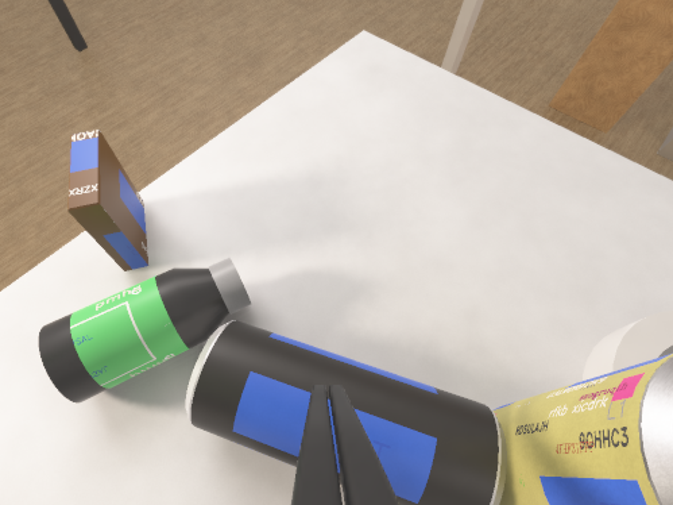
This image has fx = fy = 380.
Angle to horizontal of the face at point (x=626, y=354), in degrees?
~0 deg
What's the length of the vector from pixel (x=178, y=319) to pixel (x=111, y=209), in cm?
~7.1 cm
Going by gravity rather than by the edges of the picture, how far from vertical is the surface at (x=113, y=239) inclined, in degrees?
~0 deg
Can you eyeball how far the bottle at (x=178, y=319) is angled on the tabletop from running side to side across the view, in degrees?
~31 deg
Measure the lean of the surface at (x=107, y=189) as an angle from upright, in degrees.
~0 deg
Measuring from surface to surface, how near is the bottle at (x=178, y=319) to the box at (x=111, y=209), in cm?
~2.7 cm
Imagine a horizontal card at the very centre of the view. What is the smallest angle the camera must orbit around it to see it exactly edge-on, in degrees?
~60 deg
